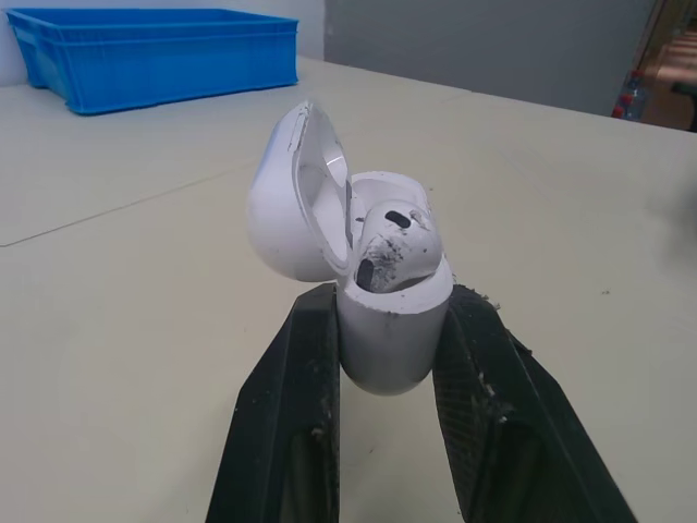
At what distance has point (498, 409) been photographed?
6.0cm

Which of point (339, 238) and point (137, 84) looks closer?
point (339, 238)

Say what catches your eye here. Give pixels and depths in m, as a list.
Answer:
- earbud case (394, 343): 0.072 m
- lid (289, 196): 0.066 m

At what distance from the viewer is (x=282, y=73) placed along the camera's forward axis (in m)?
0.562

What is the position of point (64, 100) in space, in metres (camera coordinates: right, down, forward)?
(-0.313, -0.178, 0.468)

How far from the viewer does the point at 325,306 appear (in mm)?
74

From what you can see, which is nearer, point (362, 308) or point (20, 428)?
point (362, 308)

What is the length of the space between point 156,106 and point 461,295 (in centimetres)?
48.4

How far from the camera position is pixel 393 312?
0.068 m

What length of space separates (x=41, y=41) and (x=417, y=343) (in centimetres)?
50.5

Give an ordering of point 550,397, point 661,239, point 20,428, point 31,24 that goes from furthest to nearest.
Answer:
point 31,24
point 661,239
point 20,428
point 550,397

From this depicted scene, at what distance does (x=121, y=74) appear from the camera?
423 millimetres

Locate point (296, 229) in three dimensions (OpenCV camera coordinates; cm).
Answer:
(-0.8, -0.5, 6.6)

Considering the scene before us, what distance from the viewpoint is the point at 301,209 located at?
0.214 feet

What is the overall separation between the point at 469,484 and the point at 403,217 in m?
0.044

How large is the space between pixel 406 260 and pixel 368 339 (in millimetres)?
15

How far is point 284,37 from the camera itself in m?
0.541

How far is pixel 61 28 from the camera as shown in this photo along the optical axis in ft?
1.218
